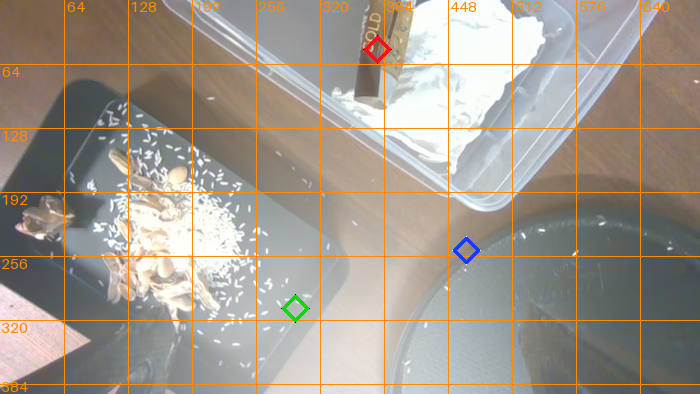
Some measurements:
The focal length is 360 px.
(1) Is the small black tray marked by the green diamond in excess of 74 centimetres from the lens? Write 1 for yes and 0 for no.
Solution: 0
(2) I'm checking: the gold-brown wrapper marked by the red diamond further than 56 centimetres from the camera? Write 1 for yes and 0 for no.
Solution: 0
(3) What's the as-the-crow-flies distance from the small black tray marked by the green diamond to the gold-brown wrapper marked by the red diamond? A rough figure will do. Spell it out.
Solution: twenty-four centimetres
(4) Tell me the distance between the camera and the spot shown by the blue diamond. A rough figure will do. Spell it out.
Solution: thirty-three centimetres
